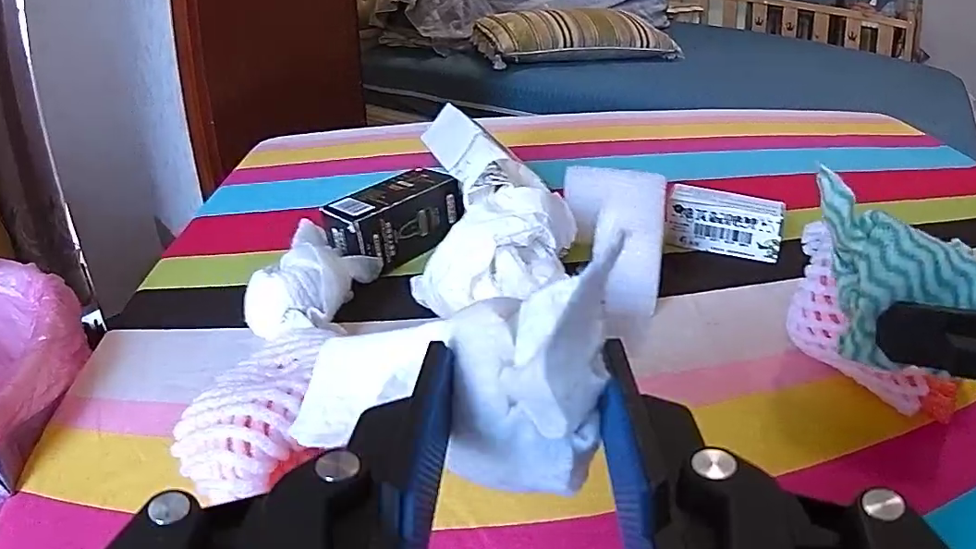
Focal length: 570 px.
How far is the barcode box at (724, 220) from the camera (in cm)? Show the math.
Actual size ≈ 3.9 cm
Opposite edges: (720, 254), (728, 192)
Size in the image = √((728 - 720)² + (254 - 192)²) = 63 px
Depth = focal length × actual size / size in the image = 570 × 3.9 / 63 = 35.3 cm
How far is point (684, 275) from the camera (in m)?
0.33
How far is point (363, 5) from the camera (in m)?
1.94
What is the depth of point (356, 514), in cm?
7.3
